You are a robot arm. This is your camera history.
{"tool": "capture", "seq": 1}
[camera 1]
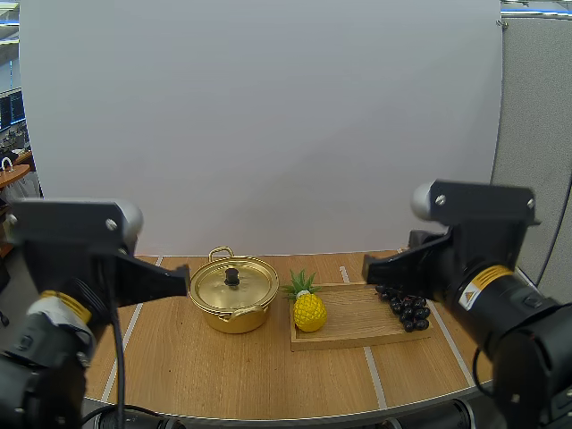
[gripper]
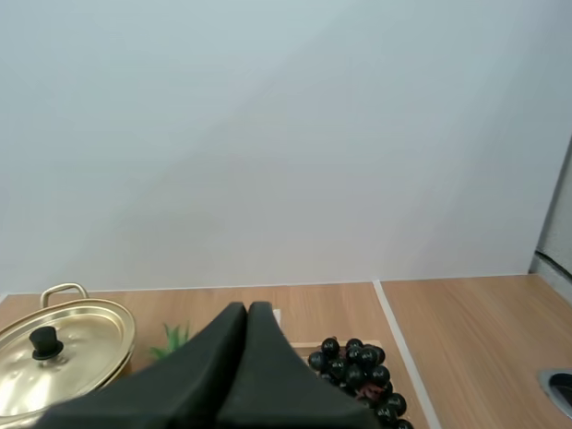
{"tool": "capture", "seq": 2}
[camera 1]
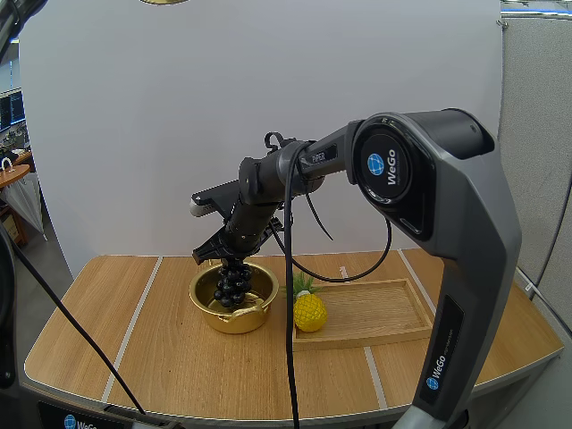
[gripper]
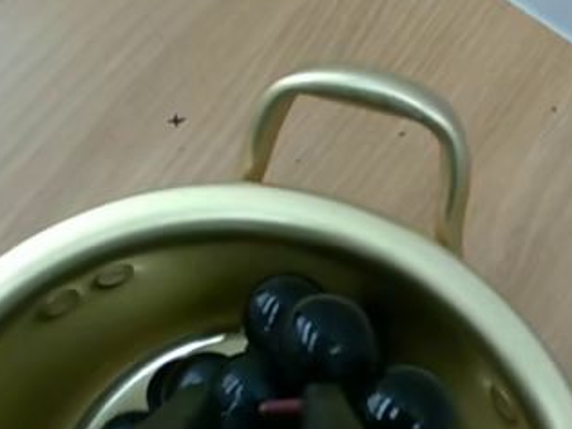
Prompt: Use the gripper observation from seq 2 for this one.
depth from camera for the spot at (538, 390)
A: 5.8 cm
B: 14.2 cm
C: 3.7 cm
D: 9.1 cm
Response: B

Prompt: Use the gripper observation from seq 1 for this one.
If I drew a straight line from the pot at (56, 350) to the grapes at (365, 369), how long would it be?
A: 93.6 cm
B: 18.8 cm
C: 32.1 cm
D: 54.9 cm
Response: C

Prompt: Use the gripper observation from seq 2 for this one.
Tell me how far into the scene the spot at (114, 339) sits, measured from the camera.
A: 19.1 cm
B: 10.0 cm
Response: A

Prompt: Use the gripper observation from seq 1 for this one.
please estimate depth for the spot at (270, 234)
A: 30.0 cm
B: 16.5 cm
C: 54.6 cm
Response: C

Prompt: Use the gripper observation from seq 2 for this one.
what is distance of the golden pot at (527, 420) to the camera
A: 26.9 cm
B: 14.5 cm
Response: B

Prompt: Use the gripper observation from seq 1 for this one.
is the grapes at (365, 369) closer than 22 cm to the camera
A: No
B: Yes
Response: A

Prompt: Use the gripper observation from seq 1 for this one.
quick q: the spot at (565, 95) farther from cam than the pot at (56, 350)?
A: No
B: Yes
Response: B

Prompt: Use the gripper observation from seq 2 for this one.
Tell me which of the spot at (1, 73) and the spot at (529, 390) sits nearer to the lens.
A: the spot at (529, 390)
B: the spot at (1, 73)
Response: A

